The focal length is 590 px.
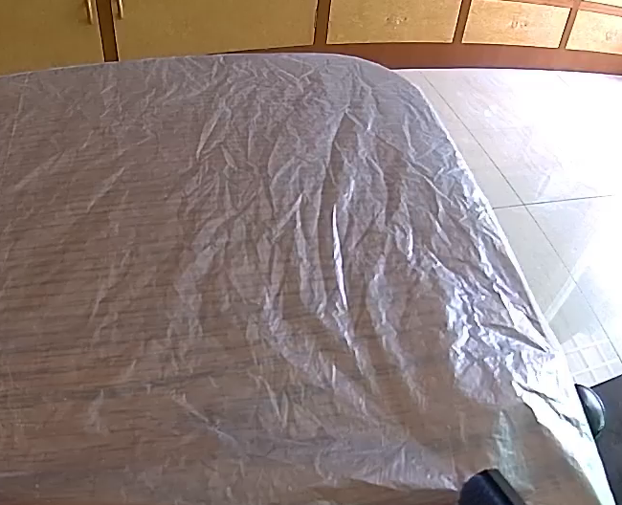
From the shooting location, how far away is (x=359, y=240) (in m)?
0.157

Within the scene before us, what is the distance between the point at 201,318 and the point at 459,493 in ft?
0.227

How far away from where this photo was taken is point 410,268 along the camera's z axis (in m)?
0.153

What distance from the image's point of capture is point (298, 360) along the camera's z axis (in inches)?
5.10

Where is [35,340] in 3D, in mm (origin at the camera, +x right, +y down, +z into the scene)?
(-62, 19, 123)

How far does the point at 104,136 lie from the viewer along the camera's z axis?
0.177 meters

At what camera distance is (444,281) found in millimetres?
152

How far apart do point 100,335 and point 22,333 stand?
19 millimetres

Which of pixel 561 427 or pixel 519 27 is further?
pixel 519 27

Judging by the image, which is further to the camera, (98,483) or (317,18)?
(317,18)

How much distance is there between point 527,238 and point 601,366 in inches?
13.85

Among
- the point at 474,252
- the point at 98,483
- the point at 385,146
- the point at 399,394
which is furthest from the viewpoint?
the point at 385,146

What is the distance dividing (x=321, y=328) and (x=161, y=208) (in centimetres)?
5.6

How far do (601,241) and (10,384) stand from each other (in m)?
1.475

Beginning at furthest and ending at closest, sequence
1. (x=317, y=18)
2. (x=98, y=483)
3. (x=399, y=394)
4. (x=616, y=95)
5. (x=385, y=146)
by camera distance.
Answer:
(x=616, y=95) → (x=317, y=18) → (x=385, y=146) → (x=399, y=394) → (x=98, y=483)

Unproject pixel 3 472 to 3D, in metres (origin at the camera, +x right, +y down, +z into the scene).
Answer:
(-0.061, 0.044, 0.101)

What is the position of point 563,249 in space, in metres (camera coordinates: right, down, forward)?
(0.600, -0.021, 1.314)

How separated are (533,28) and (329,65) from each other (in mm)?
1871

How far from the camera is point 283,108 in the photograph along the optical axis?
0.195 meters

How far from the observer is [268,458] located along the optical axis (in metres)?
0.112

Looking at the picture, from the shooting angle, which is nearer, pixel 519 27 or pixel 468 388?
pixel 468 388

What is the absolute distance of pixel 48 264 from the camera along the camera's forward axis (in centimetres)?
13.9

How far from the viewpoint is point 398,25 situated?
1.645 m
